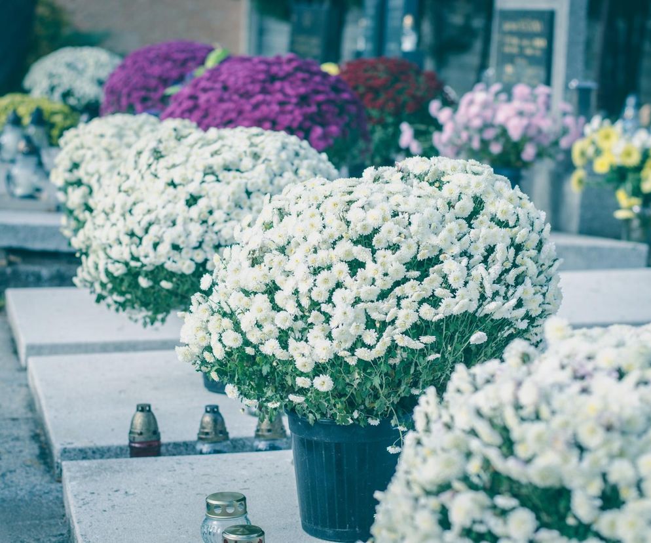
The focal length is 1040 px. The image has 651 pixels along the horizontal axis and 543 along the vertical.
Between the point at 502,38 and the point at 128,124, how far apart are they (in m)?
4.84

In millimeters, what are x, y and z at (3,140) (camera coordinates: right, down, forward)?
(-2644, -1079, 8523)

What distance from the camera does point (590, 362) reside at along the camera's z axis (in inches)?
76.8

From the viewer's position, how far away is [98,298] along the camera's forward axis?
15.1 ft

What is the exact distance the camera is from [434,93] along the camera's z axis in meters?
8.89

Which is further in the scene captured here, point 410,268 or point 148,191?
point 148,191

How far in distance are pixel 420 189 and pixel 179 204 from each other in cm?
149

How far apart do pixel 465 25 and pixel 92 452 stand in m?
16.1

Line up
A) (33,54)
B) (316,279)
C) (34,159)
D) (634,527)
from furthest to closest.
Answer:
(33,54) > (34,159) > (316,279) > (634,527)

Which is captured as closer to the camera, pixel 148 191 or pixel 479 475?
pixel 479 475

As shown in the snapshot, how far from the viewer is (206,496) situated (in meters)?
3.25

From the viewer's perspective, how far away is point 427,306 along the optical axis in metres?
2.74

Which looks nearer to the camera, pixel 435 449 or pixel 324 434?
pixel 435 449

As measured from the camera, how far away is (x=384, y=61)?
9.09 m

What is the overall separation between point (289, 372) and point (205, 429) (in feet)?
3.66

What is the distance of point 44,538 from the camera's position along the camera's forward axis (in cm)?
343

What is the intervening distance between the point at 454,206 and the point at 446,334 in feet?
1.24

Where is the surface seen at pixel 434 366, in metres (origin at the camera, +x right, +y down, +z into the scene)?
(0.30, 0.26, 2.85)

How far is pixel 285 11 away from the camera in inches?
752

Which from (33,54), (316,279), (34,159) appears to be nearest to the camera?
(316,279)

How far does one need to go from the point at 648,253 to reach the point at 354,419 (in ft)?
18.5

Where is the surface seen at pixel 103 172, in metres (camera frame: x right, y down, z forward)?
(-1.15, -0.51, 5.36)

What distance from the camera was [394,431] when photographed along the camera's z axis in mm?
2951
